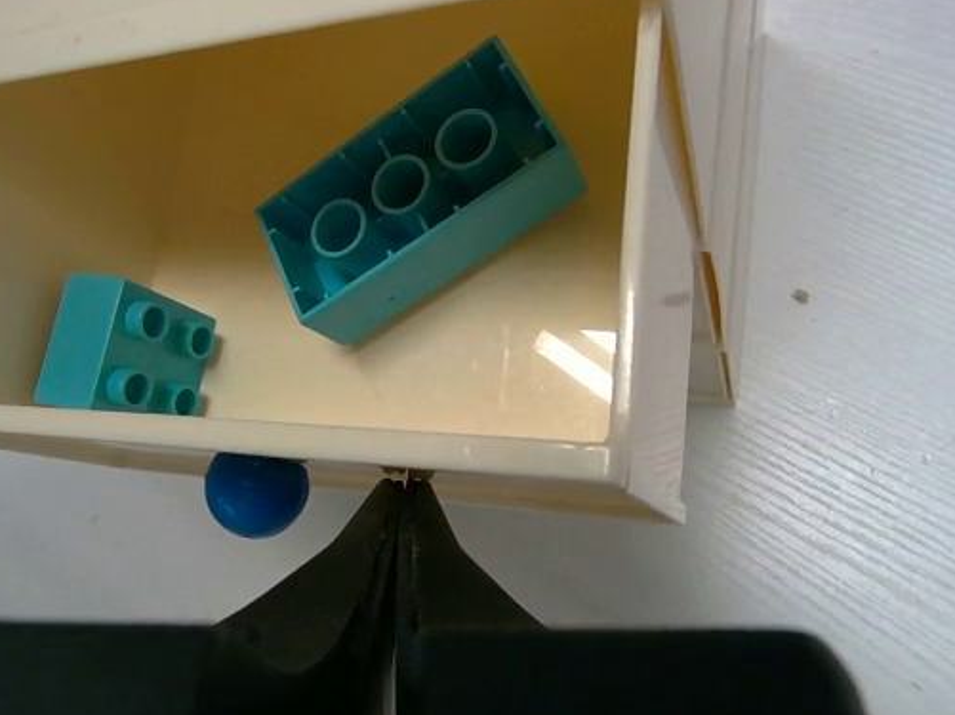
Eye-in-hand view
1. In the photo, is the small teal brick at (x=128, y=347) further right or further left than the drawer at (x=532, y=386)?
Left.
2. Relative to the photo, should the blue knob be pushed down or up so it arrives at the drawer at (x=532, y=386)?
Up.
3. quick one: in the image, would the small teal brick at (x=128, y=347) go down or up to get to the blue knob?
Down.
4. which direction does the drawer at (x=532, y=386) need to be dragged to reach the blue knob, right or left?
Left.
